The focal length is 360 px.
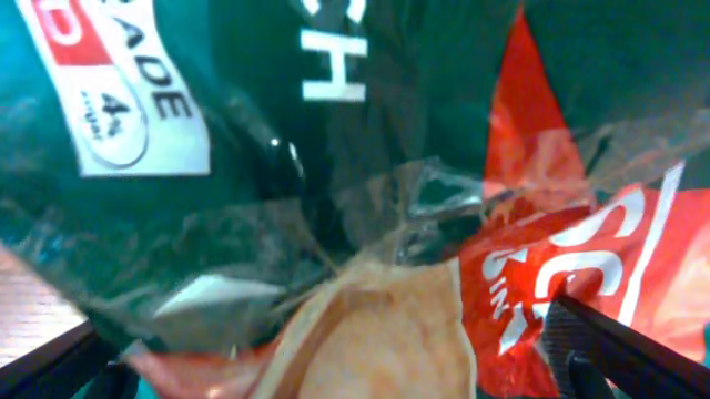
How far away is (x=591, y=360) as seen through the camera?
78 mm

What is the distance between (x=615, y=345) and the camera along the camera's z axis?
7.1 centimetres

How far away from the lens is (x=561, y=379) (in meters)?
0.089

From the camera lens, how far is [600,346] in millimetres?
75

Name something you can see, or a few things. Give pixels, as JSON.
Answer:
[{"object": "green bag", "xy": [366, 132]}, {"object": "white label", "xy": [122, 100]}]

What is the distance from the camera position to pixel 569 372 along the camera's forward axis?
0.086m

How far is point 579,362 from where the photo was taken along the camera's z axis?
8.6 centimetres
